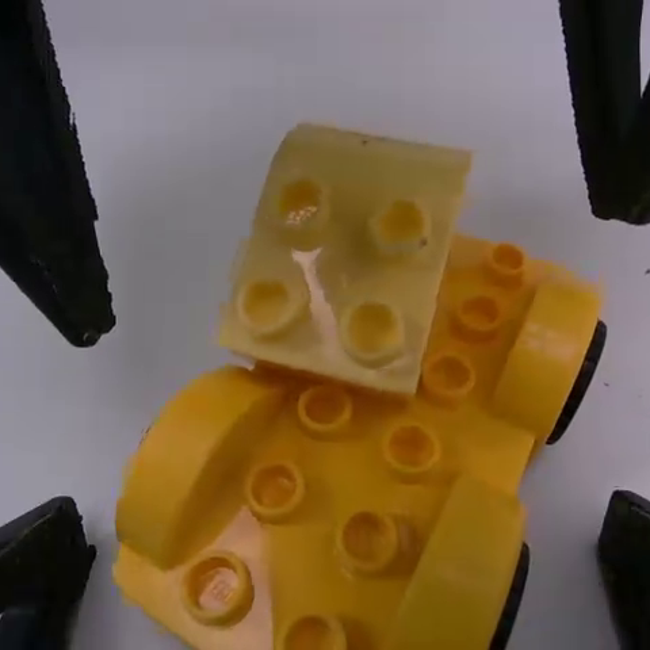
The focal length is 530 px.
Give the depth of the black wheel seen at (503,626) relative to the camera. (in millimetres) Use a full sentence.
The image puts the black wheel seen at (503,626) at a depth of 72 mm.
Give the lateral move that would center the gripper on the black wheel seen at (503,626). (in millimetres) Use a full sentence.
The horizontal offset in the image from the tool tip to the black wheel seen at (503,626) is 22 mm right.
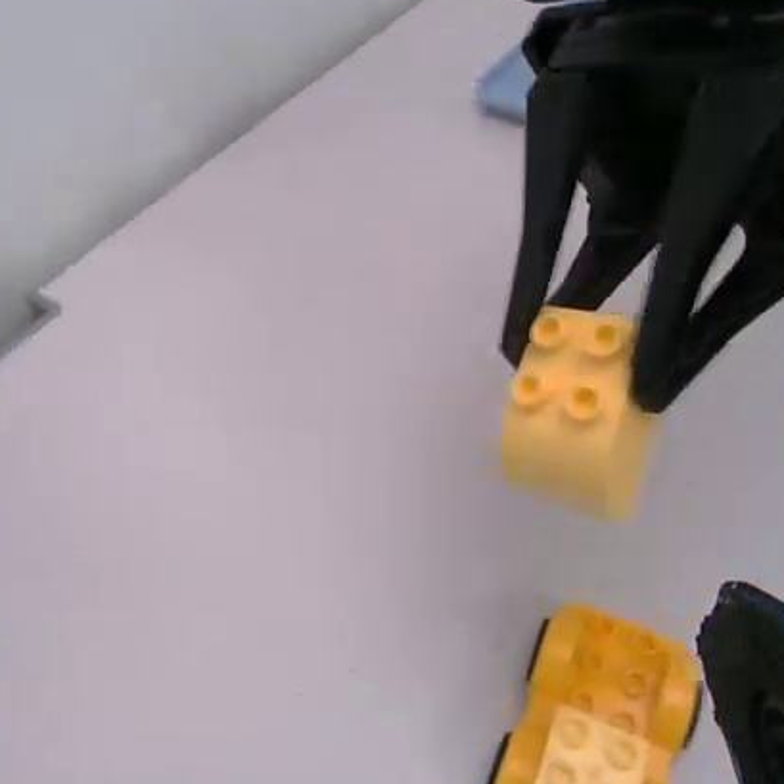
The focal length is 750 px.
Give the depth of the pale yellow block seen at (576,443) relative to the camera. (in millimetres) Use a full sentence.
The image puts the pale yellow block seen at (576,443) at a depth of 175 mm.
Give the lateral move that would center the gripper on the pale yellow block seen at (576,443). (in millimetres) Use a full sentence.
The horizontal offset in the image from the tool tip to the pale yellow block seen at (576,443) is 56 mm right.
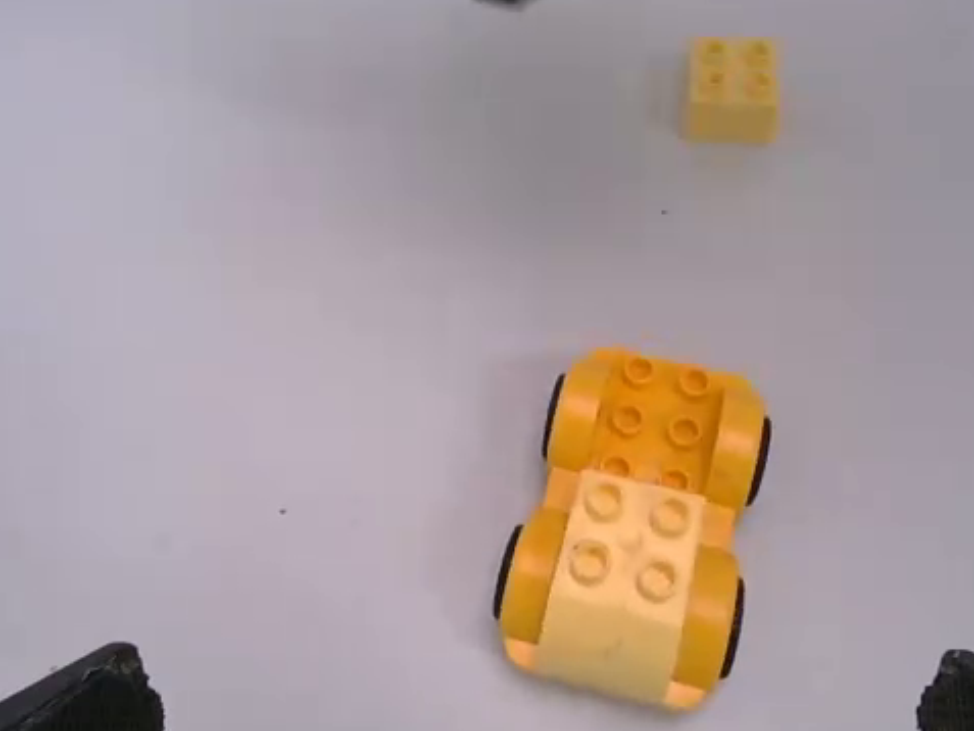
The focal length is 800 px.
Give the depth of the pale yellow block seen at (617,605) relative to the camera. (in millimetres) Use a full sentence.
The image puts the pale yellow block seen at (617,605) at a depth of 182 mm.
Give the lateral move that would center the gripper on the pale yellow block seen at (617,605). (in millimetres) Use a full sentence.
The horizontal offset in the image from the tool tip to the pale yellow block seen at (617,605) is 19 mm right.
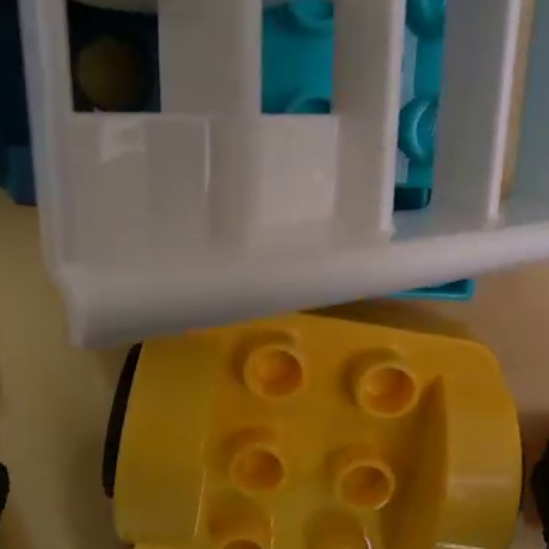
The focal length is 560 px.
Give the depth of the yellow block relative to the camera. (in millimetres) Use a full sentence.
The image puts the yellow block at a depth of 85 mm.
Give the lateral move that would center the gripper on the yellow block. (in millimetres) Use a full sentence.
The horizontal offset in the image from the tool tip to the yellow block is 6 mm right.
